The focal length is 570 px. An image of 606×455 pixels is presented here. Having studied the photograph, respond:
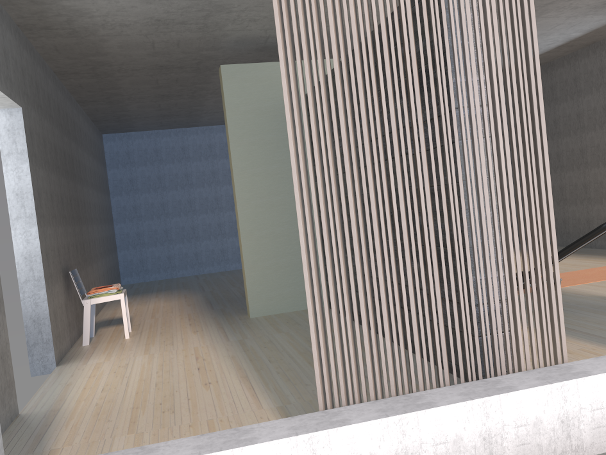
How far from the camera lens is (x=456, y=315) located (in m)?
2.30

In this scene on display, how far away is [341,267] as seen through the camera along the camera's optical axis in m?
2.19

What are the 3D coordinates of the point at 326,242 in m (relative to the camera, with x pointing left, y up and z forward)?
(-0.09, -0.06, 2.17)

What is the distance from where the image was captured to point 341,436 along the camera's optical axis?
198 cm

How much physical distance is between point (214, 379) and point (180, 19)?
122 inches

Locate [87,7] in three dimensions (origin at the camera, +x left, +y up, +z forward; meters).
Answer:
(1.67, 1.71, 4.42)

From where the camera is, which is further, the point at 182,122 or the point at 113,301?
the point at 182,122

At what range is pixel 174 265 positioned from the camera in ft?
34.9

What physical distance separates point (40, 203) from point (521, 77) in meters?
3.86

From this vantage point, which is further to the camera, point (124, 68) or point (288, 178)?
point (124, 68)

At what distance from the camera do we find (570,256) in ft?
24.7

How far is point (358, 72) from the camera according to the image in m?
2.20

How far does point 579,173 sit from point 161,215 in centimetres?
703

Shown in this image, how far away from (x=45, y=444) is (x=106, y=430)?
0.29 meters

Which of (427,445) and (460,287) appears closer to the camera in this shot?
(427,445)

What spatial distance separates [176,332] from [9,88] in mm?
2535

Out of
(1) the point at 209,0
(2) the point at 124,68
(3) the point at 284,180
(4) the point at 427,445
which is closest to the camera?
(4) the point at 427,445

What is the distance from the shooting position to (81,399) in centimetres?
355

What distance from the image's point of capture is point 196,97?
26.6 feet

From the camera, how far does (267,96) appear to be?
18.7 ft

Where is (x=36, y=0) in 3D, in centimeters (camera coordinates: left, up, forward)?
(196, 167, 418)

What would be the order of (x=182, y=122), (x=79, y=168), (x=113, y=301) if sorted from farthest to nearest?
(x=182, y=122)
(x=113, y=301)
(x=79, y=168)

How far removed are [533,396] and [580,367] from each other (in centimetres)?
32
